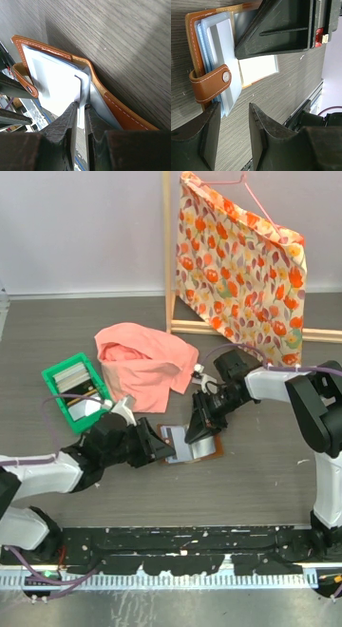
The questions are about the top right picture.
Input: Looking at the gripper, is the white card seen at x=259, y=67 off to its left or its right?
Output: right
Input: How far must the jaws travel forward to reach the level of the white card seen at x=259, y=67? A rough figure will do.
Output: 7 centimetres
